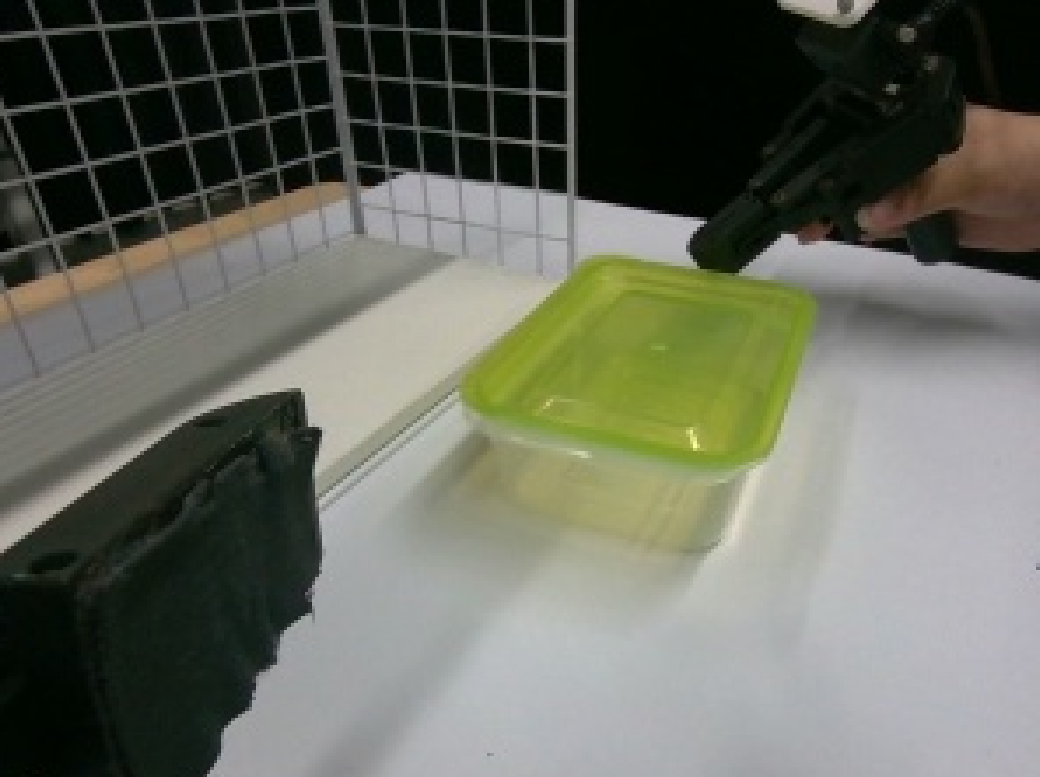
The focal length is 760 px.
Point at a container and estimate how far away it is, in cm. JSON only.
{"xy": [649, 355], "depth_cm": 33.9}
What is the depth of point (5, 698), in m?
0.055
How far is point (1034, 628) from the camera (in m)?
0.245
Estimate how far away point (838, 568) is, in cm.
26.6
